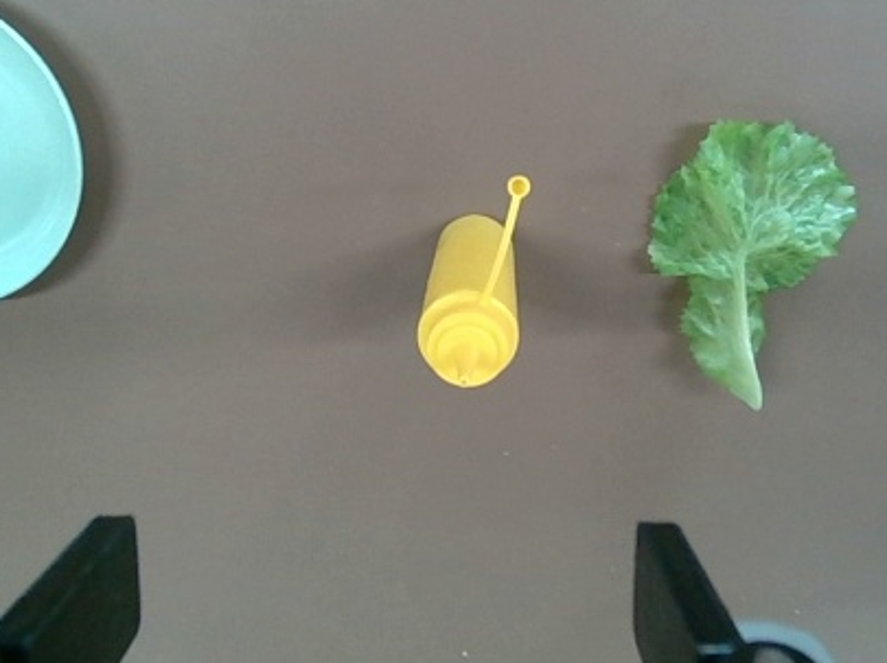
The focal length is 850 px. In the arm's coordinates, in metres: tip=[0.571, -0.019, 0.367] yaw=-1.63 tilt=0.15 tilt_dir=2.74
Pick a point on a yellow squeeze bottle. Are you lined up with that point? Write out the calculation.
Yellow squeeze bottle: pixel (467, 333)
Spot straight below the gripper: (456, 176)
Offset right in the image ≈ 0.010 m
Offset up in the image ≈ -0.044 m
Image right, in the arm's axes = (cos(yaw), sin(yaw)) = (cos(-1.63), sin(-1.63)) = (-0.059, -0.998)
Image up, in the arm's axes = (-sin(yaw), cos(yaw)) = (0.998, -0.059)
Move = offset right × image right + offset up × image up = 0.010 × (-0.059, -0.998) + (-0.044) × (0.998, -0.059) = (-0.045, -0.007) m
Target = tip + move = (0.571, -0.019) + (-0.045, -0.007) = (0.526, -0.026) m
Length of the move = √((-0.045)² + (-0.007)²) = 0.046 m
Lined up (within 0.02 m)? 0.046 ≥ 0.02, so no
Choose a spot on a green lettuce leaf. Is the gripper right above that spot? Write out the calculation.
Green lettuce leaf: pixel (763, 206)
Spot straight below the gripper: (456, 176)
Offset right in the image ≈ 0.183 m
Offset up in the image ≈ -0.015 m
Image right, in the arm's axes = (cos(yaw), sin(yaw)) = (cos(-1.63), sin(-1.63)) = (-0.059, -0.998)
Image up, in the arm's axes = (-sin(yaw), cos(yaw)) = (0.998, -0.059)
Move = offset right × image right + offset up × image up = 0.183 × (-0.059, -0.998) + (-0.015) × (0.998, -0.059) = (-0.026, -0.182) m
Target = tip + move = (0.571, -0.019) + (-0.026, -0.182) = (0.545, -0.201) m
Length of the move = √((-0.026)² + (-0.182)²) = 0.184 m
Lined up (within 0.02 m)? 0.184 ≥ 0.02, so no
